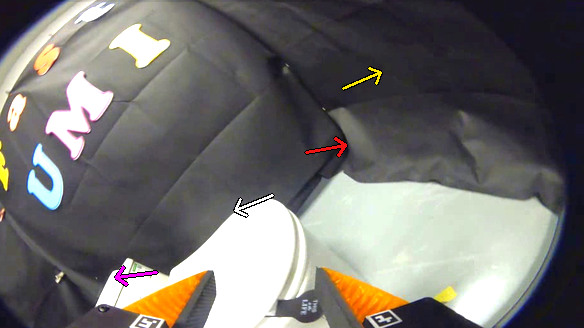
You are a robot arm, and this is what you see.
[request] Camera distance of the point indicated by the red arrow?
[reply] 40.9 inches
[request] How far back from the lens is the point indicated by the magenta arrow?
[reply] 14.0 inches
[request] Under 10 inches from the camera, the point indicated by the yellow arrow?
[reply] No
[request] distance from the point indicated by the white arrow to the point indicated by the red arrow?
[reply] 25.7 inches
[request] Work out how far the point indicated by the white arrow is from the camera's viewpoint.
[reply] 33.0 inches
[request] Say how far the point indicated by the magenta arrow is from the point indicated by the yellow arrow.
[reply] 43.8 inches
